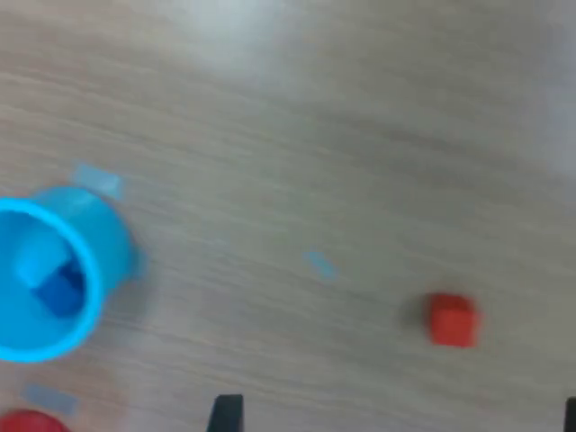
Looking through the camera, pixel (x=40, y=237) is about 14.7 inches away.
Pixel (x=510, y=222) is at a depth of 14.0 inches.
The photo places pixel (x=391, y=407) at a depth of 15.7 inches.
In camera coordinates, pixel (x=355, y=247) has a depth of 14.4 inches.
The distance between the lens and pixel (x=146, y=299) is 15.3 inches.
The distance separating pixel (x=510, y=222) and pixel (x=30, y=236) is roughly 12.4 inches.
